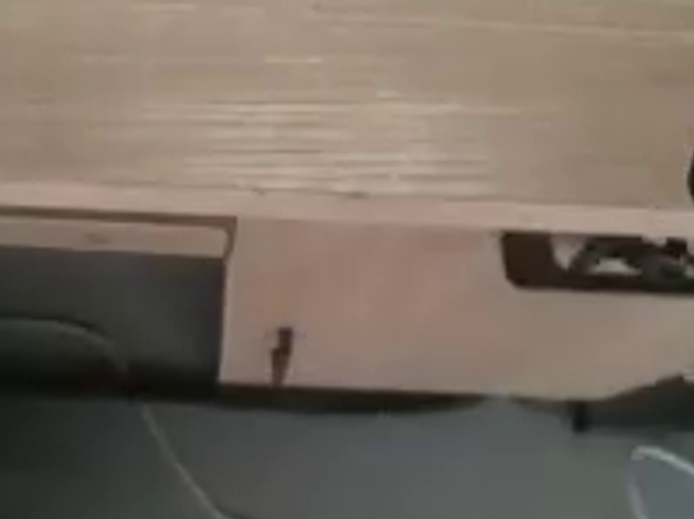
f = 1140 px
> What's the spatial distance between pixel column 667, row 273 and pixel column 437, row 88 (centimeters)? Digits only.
14
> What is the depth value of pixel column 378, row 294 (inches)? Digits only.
23
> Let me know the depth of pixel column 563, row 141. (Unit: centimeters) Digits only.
41
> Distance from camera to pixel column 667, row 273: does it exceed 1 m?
no
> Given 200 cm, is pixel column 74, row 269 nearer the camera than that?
yes
